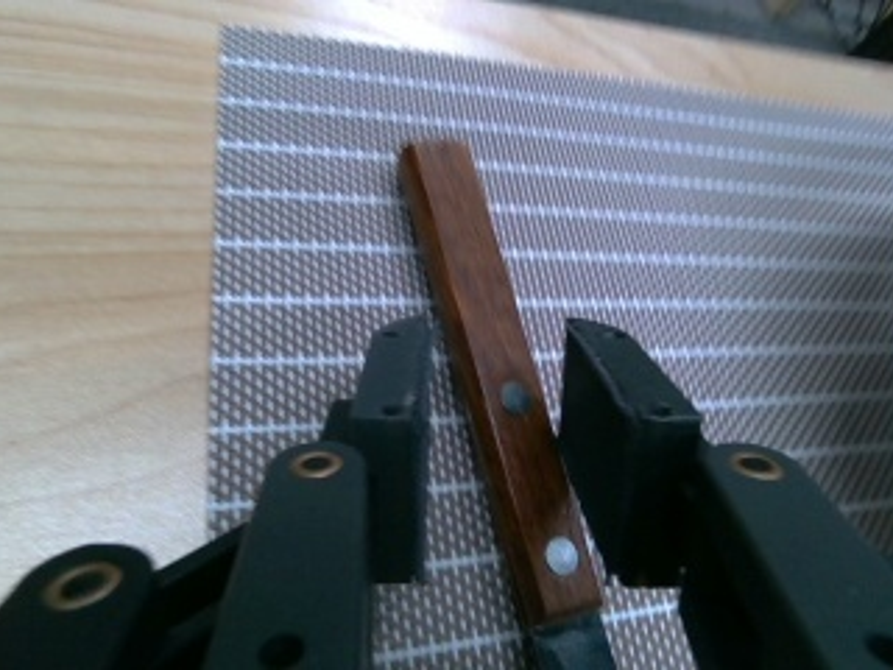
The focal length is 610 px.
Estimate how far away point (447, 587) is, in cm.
10.5
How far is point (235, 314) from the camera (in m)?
0.117
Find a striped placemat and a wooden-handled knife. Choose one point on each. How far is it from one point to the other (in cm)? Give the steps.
Striped placemat: pixel (718, 221), depth ≈ 16.7 cm
Wooden-handled knife: pixel (498, 389), depth ≈ 9.7 cm
Gap in the image plane ≈ 7.8 cm
Depth gap = 16.7 − 9.7 = 7.0 cm
Straight-line distance = √(gap in the image plane² + depth gap²) = √(7.8² + 7.0²) = 10.5 cm
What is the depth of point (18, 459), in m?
0.097
